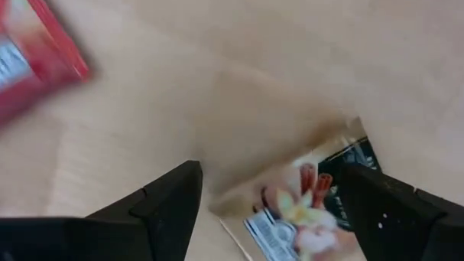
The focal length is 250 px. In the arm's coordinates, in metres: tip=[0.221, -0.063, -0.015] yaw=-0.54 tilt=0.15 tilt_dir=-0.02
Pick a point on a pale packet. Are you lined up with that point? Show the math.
Pale packet: pixel (310, 207)
Spot straight below the gripper: (269, 165)
Gap right in the image ~ 0.020 m
Gap up in the image ~ -0.022 m
Image right, in the arm's axes = (cos(yaw), sin(yaw)) = (cos(-0.54), sin(-0.54)) = (0.858, -0.514)
Image up, in the arm's axes = (-sin(yaw), cos(yaw)) = (0.514, 0.858)
Move = gap right * image right + gap up * image up = 0.020 * (0.858, -0.514) + (-0.022) * (0.514, 0.858) = (0.006, -0.029) m
Goal = tip + move = (0.221, -0.063) + (0.006, -0.029) = (0.227, -0.092) m
Distance to move = sqrt(0.006**2 + (-0.029)**2) = 0.030 m
Lined up (within 0.02 m)? 0.030 >= 0.02, so no
